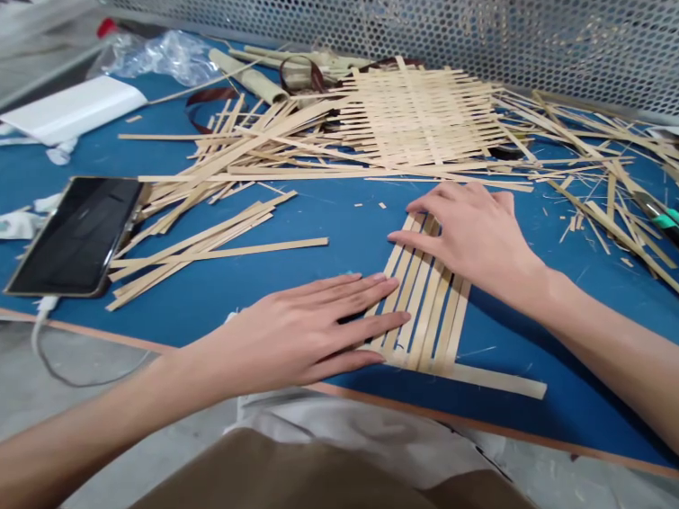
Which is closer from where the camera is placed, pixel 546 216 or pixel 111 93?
pixel 546 216

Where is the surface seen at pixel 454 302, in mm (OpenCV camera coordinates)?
(113, 63, 272)

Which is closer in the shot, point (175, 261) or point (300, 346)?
point (300, 346)

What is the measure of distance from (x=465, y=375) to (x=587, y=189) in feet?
1.116

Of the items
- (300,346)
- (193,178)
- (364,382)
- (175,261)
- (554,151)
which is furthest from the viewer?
(554,151)

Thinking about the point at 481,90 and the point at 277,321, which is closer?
the point at 277,321

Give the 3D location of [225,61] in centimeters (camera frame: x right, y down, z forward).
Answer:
(-16.3, -36.9, 40.8)

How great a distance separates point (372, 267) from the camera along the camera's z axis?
0.953 ft

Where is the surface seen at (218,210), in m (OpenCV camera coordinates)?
(-0.134, -0.067, 0.331)

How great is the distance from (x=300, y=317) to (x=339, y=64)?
18.56 inches

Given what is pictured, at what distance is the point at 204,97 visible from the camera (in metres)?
0.382

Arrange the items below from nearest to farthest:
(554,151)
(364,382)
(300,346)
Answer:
(300,346), (364,382), (554,151)

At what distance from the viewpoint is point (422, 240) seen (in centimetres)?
26.9

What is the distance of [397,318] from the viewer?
9.96 inches

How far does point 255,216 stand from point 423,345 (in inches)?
9.43

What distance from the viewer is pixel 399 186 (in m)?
0.335

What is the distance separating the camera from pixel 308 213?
12.70 inches

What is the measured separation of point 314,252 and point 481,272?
0.162 meters

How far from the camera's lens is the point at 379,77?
0.359 metres

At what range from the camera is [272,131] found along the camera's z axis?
1.159 feet

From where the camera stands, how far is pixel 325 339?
206 millimetres

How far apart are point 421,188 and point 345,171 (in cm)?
9.7

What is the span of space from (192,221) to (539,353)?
0.386 m
